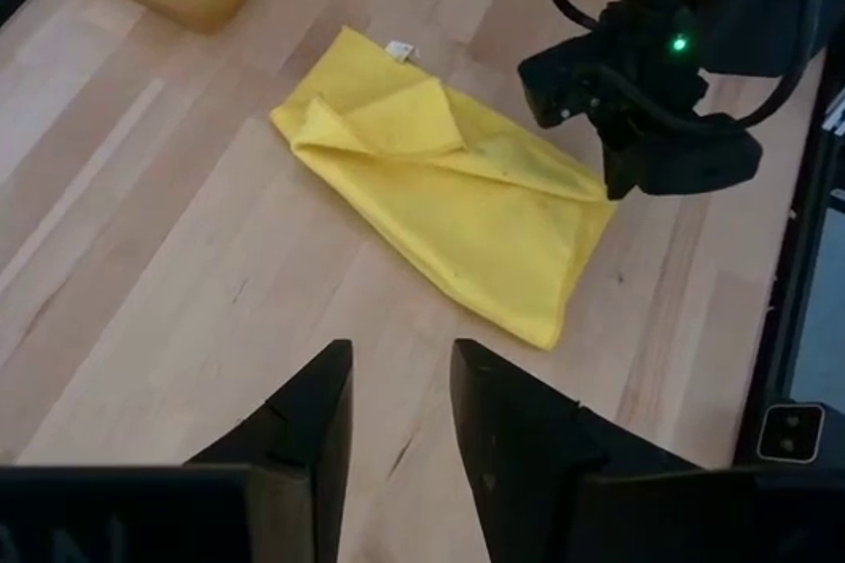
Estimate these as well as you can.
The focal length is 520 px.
Depth-wise, along the approach, the yellow cloth at 482,203 lies in front of the fingers by 33.2 centimetres.
The left-right offset of the yellow cloth at 482,203 with respect to the end effector is 9.9 centimetres right.
